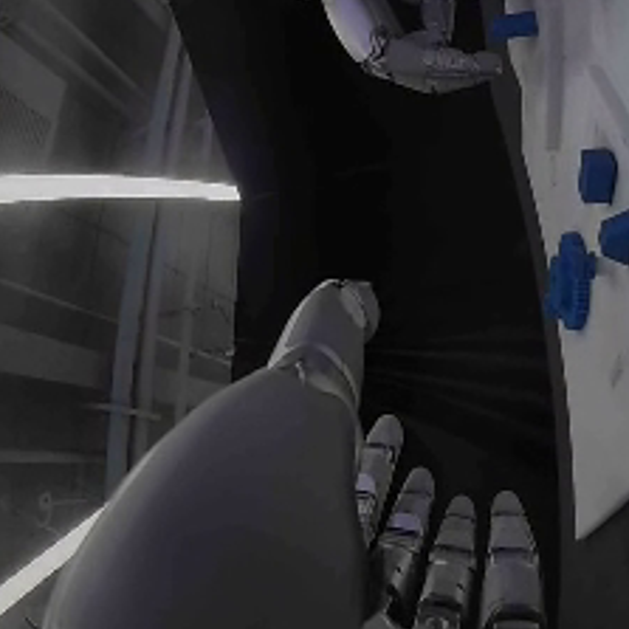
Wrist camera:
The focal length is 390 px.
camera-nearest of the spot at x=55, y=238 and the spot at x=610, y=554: the spot at x=610, y=554
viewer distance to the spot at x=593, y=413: 19.8 centimeters
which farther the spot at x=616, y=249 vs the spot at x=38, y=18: the spot at x=38, y=18
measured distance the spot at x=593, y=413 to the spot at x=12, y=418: 242.4 centimeters
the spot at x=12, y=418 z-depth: 171.2 centimeters
